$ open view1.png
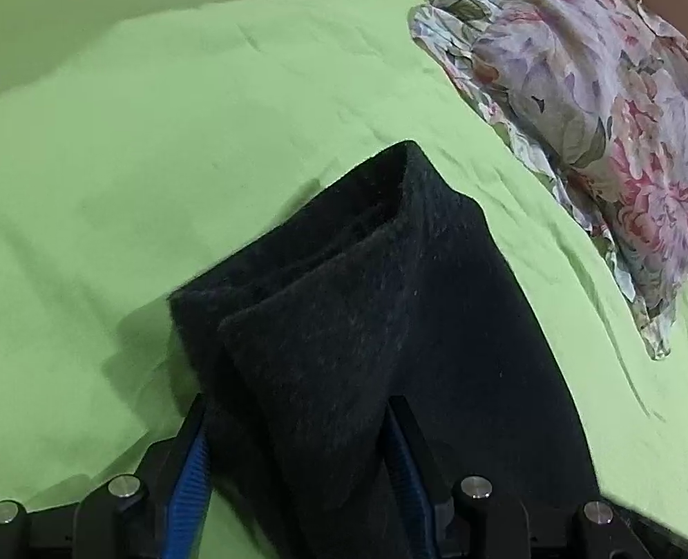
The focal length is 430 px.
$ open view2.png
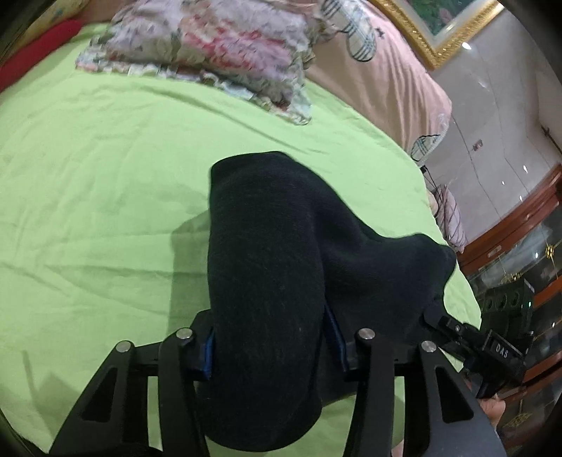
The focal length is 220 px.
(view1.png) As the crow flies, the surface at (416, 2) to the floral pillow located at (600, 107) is 0.203 m.
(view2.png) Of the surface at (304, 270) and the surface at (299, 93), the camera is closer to the surface at (304, 270).
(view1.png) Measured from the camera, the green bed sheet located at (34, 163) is 0.115 m away.
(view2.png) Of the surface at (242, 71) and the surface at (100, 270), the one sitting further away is the surface at (242, 71).
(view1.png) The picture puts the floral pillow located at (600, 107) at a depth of 0.337 m.
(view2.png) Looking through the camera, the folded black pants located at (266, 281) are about 0.087 m away.
